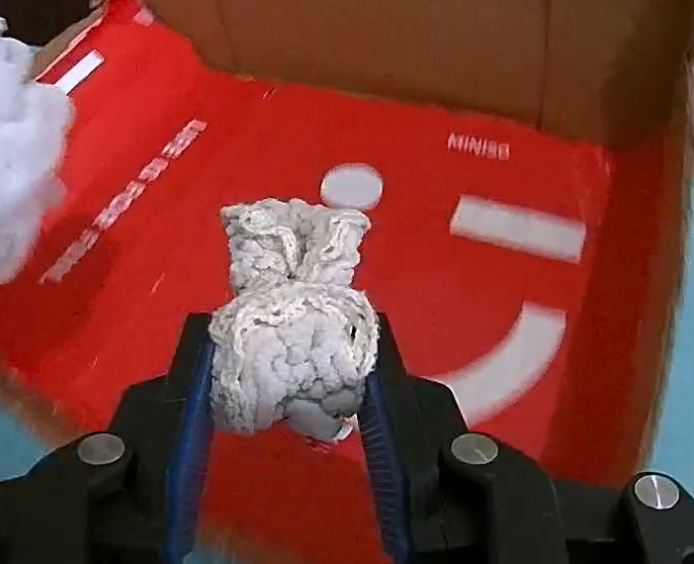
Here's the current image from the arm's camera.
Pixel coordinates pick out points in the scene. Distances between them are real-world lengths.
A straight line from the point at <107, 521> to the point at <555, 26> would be 285 mm long.
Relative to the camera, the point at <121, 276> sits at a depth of 287 mm.
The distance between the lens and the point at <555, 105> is 302 mm.
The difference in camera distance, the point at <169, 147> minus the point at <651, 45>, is 99 mm.
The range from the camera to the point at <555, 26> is 269 mm.
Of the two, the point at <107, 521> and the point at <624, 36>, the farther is the point at <624, 36>.
